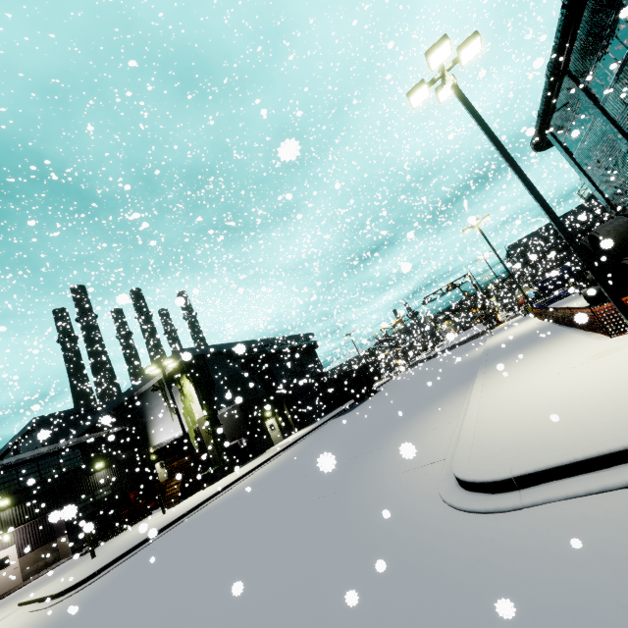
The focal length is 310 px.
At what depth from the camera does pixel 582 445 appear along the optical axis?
4.50 meters

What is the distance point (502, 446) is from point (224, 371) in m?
27.1

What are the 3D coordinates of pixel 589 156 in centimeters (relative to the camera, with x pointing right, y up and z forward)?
(2179, 1247, 2486)

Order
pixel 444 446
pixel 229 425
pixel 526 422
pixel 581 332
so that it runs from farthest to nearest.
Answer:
pixel 229 425 → pixel 581 332 → pixel 444 446 → pixel 526 422

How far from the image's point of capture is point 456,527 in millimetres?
4605

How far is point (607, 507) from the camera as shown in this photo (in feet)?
11.8

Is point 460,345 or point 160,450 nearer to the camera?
point 160,450

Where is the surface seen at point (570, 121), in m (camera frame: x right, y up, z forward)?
(19.87, 14.93, 24.31)

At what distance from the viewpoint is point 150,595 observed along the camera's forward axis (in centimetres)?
794

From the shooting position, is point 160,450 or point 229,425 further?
point 160,450

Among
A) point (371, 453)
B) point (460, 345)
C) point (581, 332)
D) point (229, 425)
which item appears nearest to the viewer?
point (371, 453)

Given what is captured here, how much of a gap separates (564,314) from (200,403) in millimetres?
24579

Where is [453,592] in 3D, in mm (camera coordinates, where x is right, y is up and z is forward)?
(1540, -3064, 3459)

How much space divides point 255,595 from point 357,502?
9.14 feet

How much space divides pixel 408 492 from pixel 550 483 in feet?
9.38

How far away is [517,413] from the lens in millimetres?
7109

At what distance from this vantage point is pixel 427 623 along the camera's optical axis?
3.24m

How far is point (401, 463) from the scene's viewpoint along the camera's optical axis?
8492 millimetres

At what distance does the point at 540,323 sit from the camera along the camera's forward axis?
22906mm

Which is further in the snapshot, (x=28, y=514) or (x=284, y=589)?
(x=28, y=514)

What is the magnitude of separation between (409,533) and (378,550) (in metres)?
0.57

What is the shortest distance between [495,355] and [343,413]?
672 inches

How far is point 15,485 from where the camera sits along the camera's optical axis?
871 inches
